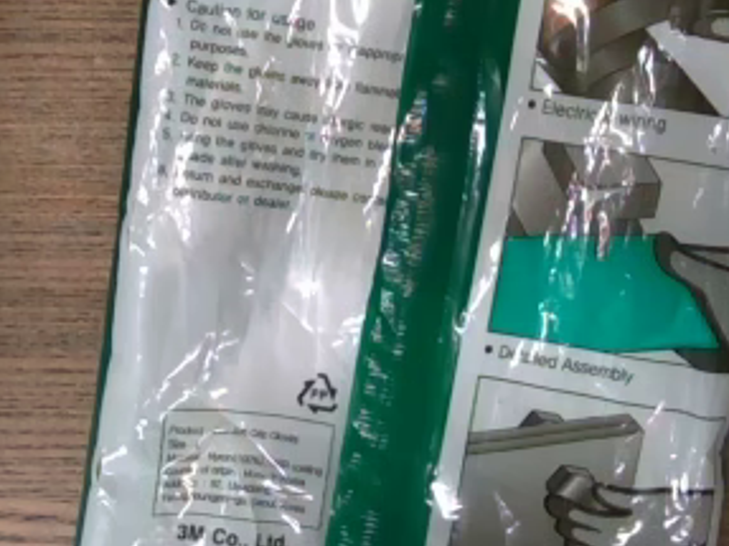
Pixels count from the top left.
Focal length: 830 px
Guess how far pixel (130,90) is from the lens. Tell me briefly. The depth of pixel (130,90) is 16.7 cm.
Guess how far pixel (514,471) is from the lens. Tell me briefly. The depth of pixel (514,471) is 16.4 cm.
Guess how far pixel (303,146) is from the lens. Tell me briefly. The depth of pixel (303,146) is 15.8 cm.
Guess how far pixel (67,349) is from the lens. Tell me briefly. The depth of pixel (67,349) is 17.8 cm.
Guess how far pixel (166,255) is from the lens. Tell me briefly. The depth of pixel (166,255) is 16.0 cm.
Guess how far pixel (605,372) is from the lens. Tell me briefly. The depth of pixel (605,372) is 16.0 cm.
